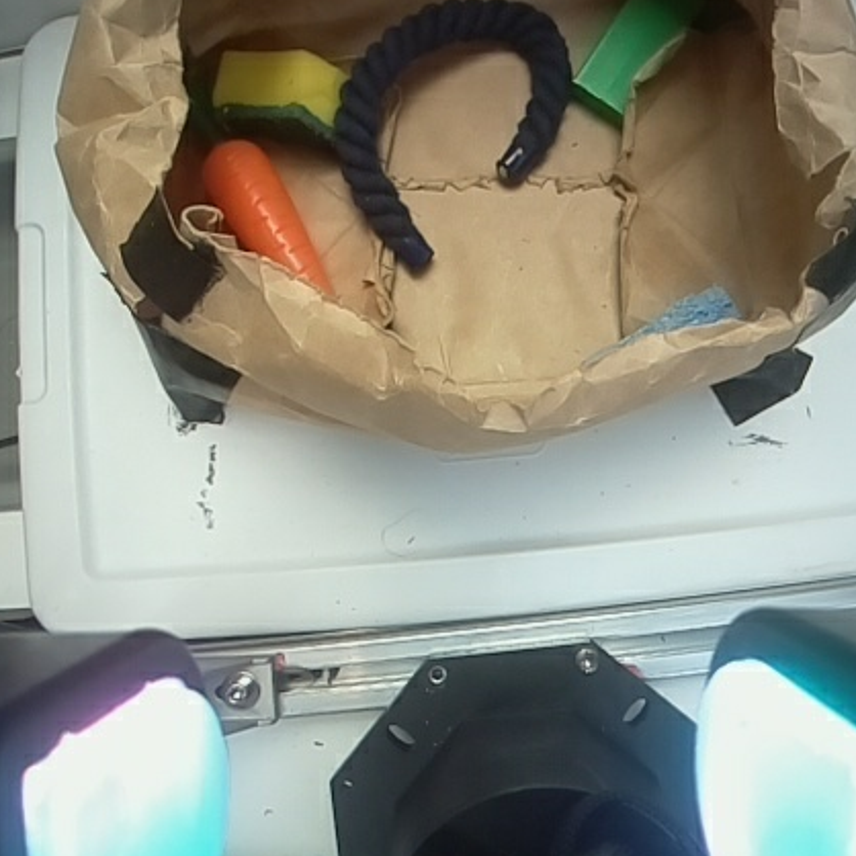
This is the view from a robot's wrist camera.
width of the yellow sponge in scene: 1.2 inches
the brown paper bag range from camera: 11.4 inches
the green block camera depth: 11.1 inches
